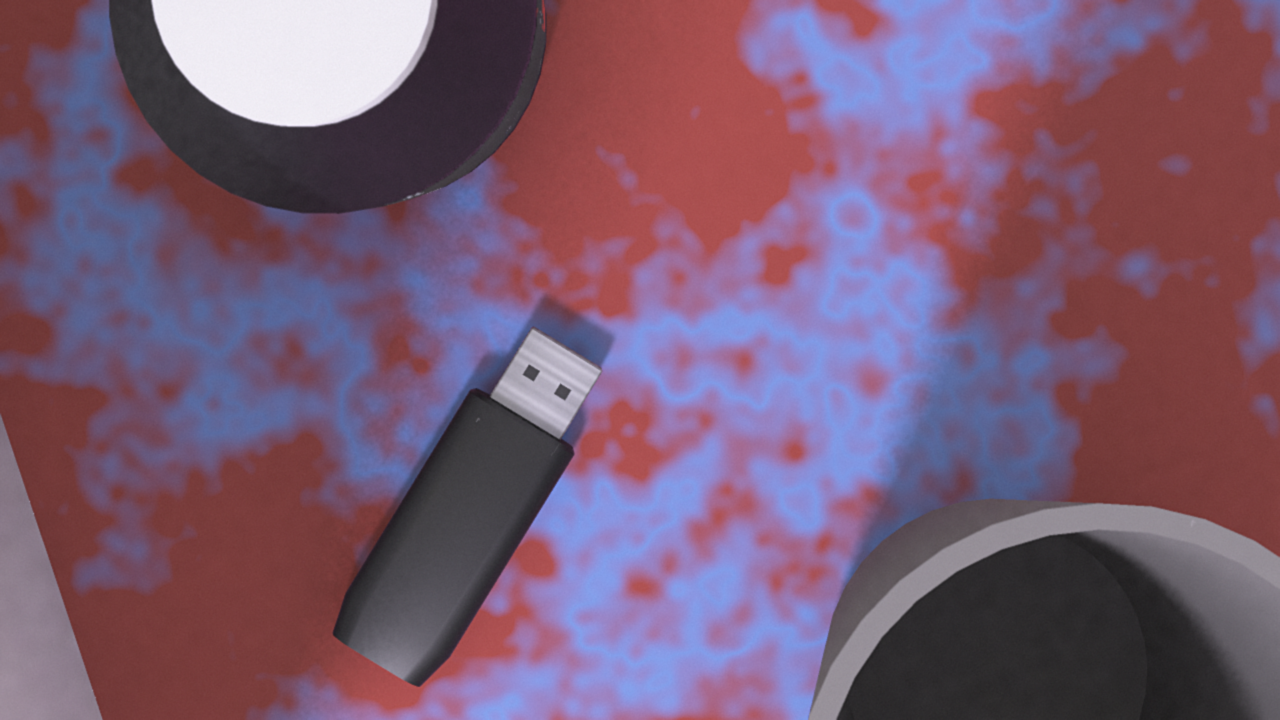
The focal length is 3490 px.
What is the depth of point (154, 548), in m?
0.510
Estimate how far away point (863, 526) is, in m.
0.511
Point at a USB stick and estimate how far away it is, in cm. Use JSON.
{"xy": [466, 512], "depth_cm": 50.0}
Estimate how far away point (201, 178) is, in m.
0.507
